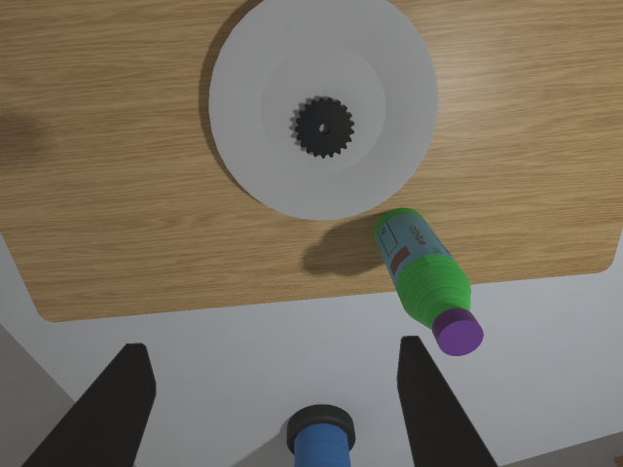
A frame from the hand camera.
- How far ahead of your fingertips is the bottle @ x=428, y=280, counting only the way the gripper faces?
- roughly 6.2 in
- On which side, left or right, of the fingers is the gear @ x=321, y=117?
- right
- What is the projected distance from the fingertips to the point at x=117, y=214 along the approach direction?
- roughly 11.0 in
